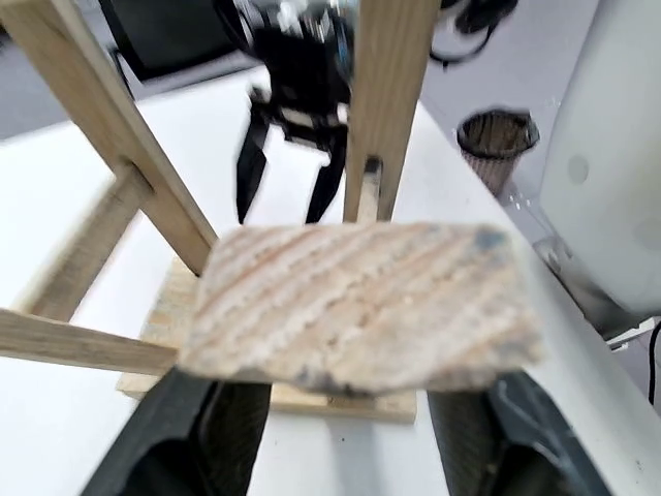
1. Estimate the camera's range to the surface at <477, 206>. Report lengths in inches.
around 13.2 in
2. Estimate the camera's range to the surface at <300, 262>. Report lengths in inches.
around 2.5 in
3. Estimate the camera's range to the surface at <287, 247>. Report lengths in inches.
around 2.6 in
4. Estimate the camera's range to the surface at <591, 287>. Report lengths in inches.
around 10.2 in
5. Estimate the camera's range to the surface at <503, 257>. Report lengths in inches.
around 2.4 in
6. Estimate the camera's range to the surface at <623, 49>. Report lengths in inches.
around 6.6 in
